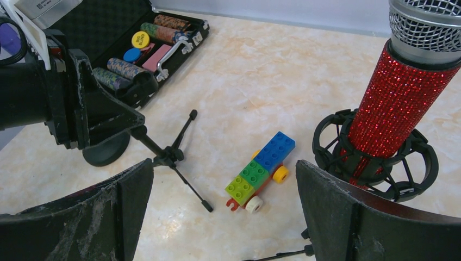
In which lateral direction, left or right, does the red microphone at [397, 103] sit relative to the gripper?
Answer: right
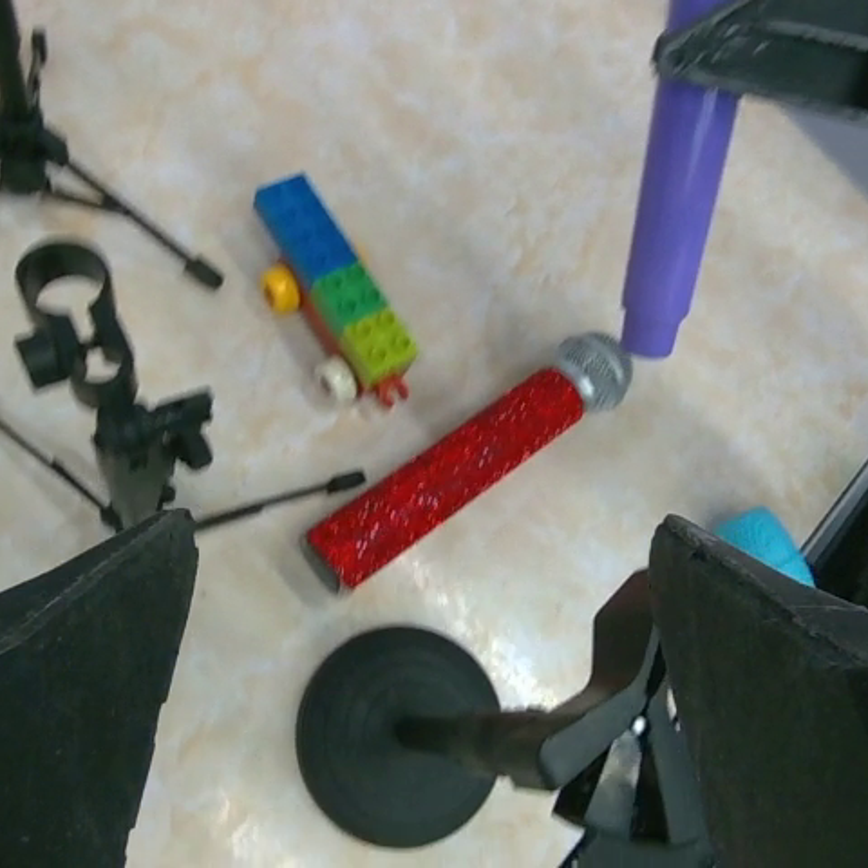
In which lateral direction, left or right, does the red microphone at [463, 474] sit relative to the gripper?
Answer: right
